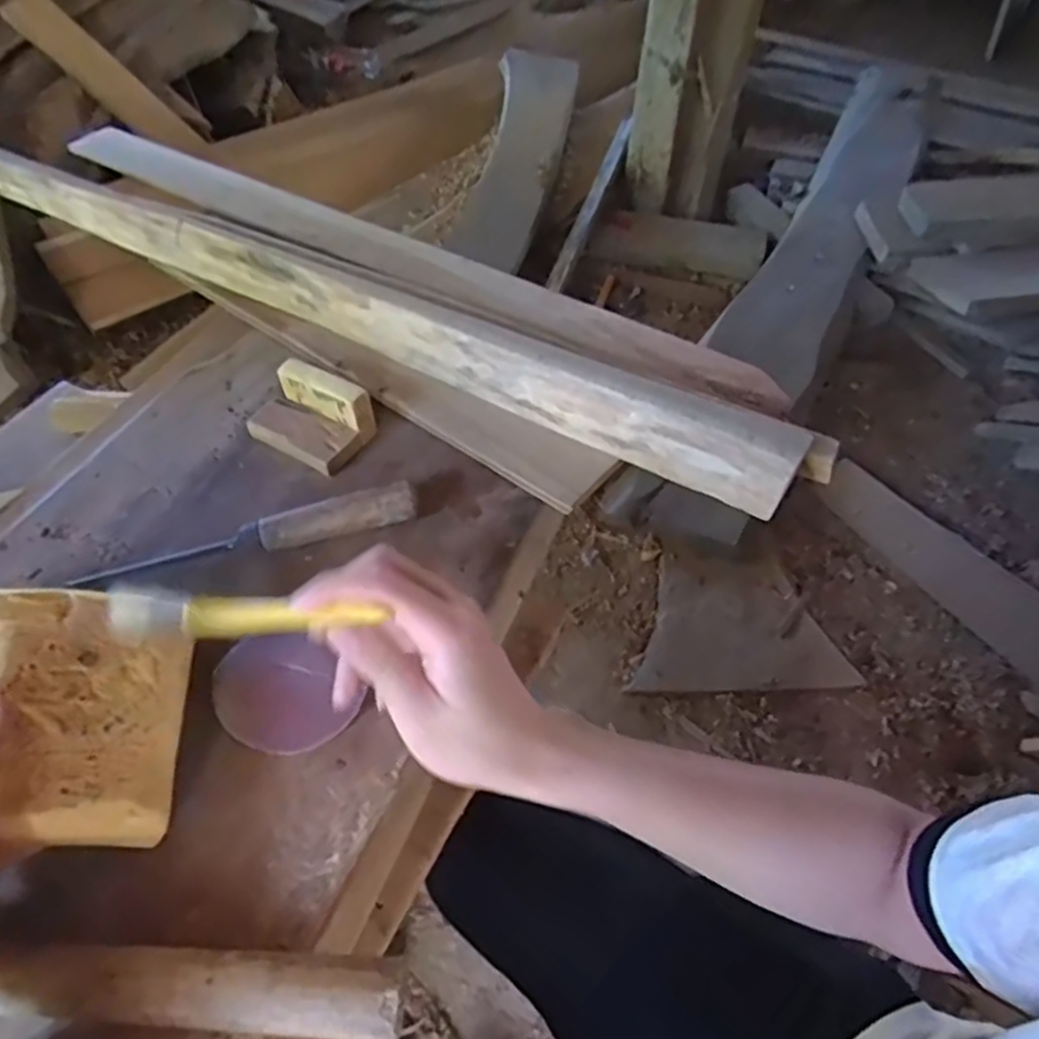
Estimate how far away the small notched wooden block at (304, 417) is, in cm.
54.3
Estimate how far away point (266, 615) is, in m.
0.347
